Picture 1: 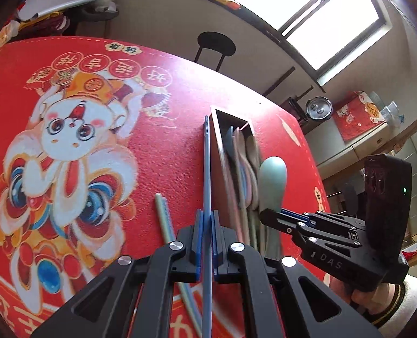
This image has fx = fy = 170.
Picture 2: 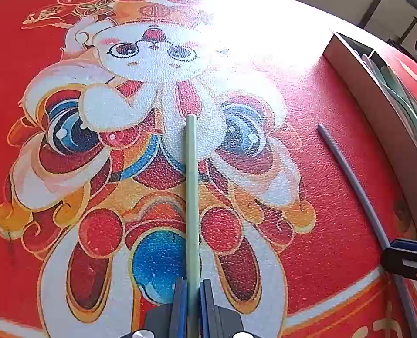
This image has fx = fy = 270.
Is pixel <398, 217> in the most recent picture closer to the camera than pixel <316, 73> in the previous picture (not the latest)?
yes
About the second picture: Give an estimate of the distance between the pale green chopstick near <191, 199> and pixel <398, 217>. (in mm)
184
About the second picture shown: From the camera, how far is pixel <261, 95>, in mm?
223
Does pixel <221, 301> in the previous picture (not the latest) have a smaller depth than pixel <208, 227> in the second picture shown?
no
